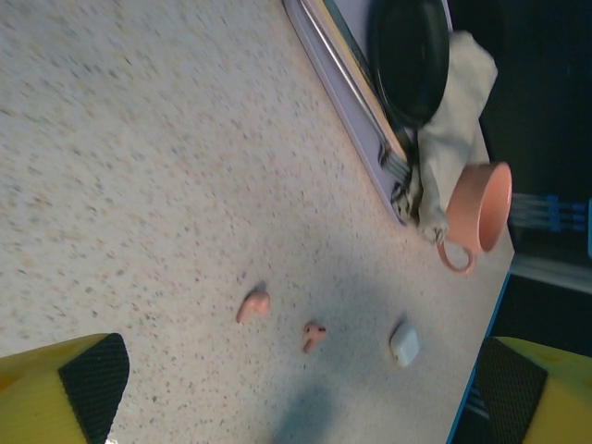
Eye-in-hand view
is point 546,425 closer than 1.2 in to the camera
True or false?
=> false
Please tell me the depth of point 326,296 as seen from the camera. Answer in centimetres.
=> 36.6 cm
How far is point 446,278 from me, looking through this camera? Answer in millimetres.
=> 584 mm
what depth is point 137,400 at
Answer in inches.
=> 9.4 in
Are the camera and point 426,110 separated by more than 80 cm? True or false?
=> false
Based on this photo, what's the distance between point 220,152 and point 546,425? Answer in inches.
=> 8.9 in
